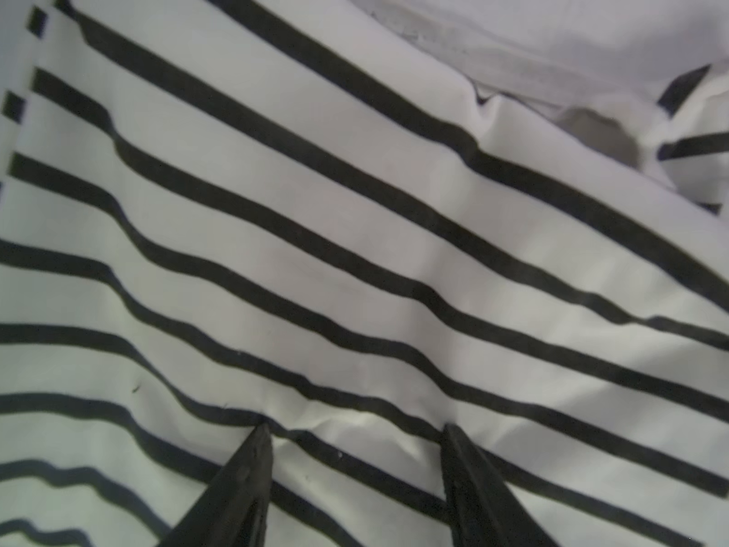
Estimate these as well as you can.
Prompt: What depth would a depth sensor at the camera report for the surface at (90, 79)?
Response: It's about 7.0cm away.

Prompt: How far off is the surface at (723, 146) from whoever took this picture?
Response: Estimated at 8.0cm.

Prompt: In this picture, how far from the camera is the surface at (202, 406)?
Response: 8.8cm or so.

Prompt: How much distance separates the camera from the surface at (246, 239)?
Response: Its depth is about 8.0cm.

Prompt: Compute the depth of the surface at (579, 307) in camera coordinates.
Response: 8.3cm.

Prompt: Can you tell how far the surface at (286, 156) is from the camera?
Response: It's 7.6cm away.

Prompt: For this image, determine the depth of the surface at (24, 413).
Response: Somewhere near 8.3cm.

